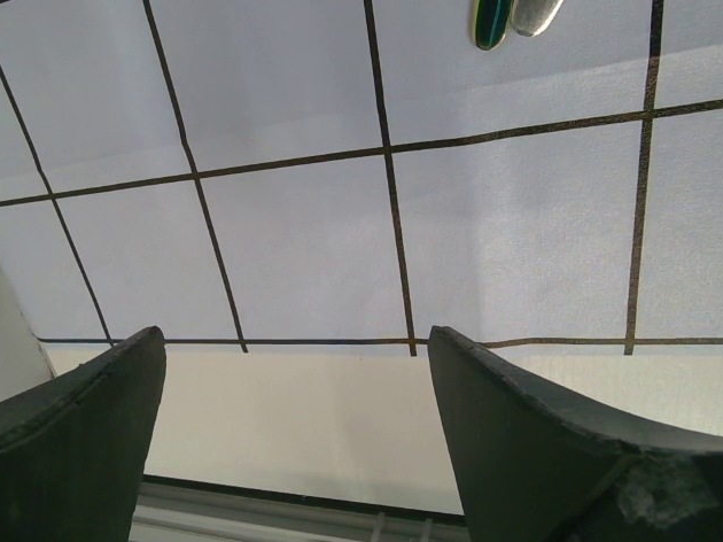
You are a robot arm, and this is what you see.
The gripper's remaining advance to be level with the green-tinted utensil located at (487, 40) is 7.5 cm.
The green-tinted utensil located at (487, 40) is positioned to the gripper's right.
